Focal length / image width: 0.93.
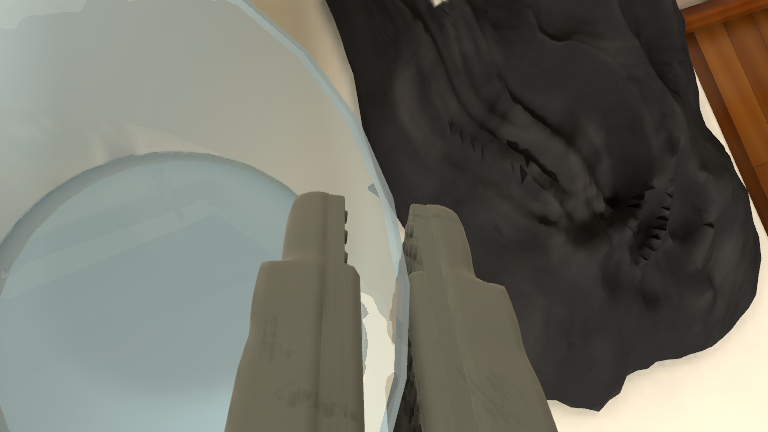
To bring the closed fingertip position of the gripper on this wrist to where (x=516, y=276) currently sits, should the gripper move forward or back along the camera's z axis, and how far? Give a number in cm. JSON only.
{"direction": "forward", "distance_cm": 13.4}

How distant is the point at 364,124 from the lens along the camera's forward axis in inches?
12.38

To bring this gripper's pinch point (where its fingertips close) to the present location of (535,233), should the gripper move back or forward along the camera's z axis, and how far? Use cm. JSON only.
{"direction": "forward", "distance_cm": 13.4}

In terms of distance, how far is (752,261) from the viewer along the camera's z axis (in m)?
0.323

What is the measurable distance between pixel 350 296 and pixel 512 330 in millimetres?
26

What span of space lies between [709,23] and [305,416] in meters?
1.259

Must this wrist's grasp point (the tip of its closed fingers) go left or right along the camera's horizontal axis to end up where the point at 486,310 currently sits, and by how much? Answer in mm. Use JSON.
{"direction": "right", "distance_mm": 20}

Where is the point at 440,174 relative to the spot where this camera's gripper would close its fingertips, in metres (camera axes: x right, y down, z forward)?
(0.027, -0.026, 0.143)

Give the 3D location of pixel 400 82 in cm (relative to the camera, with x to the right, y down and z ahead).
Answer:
(0.7, -5.6, 30.0)

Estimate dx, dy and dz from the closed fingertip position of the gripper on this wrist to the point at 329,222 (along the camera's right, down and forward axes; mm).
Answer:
(-7, -7, -19)

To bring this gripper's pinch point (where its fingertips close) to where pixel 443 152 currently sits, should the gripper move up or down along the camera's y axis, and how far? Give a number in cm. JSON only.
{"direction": "up", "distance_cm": 3.5}

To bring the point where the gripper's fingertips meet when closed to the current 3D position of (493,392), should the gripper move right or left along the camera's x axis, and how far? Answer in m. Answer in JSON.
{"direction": "right", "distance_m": 0.018}

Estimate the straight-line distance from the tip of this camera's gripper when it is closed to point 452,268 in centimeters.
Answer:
3.2

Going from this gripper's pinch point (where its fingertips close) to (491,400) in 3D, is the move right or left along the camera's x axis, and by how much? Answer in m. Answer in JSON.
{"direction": "right", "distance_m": 0.017}

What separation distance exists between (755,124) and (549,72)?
1.033m

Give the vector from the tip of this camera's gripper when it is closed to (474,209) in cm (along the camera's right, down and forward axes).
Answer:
(4.0, -1.1, 13.9)

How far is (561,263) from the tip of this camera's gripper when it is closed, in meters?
0.146

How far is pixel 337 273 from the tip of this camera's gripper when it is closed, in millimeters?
35

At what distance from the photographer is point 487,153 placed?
290mm

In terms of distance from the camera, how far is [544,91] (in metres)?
0.309
